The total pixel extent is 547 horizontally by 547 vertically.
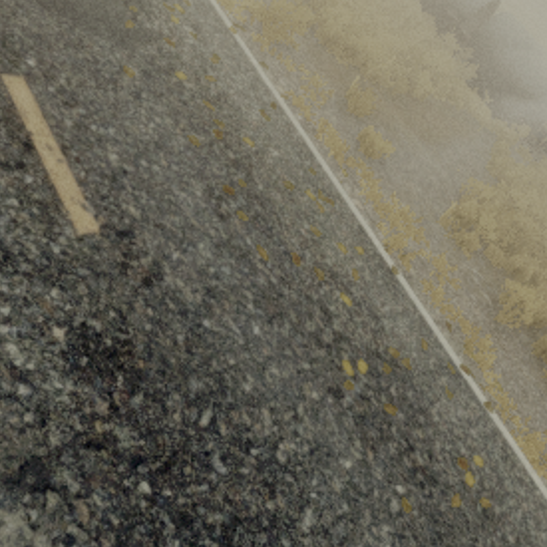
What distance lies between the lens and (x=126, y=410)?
4263 mm

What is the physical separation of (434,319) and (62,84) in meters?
4.69

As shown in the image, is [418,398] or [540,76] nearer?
[418,398]

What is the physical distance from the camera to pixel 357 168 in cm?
875

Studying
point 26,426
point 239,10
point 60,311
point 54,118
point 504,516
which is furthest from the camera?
point 239,10

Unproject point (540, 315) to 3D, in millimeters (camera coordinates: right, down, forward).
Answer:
(3832, 618, 8925)

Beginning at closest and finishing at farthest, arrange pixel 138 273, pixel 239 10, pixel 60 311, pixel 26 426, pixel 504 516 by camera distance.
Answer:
pixel 26 426
pixel 60 311
pixel 138 273
pixel 504 516
pixel 239 10

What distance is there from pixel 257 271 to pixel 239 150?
1.61m

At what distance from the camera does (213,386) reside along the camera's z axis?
4741mm

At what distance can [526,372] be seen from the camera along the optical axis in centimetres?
829

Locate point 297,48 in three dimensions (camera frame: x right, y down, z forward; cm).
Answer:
(36, -359, 986)

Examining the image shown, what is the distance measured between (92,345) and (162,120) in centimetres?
255

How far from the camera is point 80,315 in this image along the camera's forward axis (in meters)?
4.44

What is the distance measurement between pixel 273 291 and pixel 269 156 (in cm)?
195

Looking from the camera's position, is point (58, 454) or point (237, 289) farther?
point (237, 289)

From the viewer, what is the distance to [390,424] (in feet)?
18.6

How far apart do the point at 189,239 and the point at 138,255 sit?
55cm

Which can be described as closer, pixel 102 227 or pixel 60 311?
pixel 60 311

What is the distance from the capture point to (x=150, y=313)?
4766 millimetres

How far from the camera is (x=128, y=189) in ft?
17.5

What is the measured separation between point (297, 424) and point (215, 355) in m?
0.79

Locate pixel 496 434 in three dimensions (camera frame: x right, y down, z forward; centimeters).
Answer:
(232, 163, 671)

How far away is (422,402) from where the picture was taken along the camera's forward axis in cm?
617
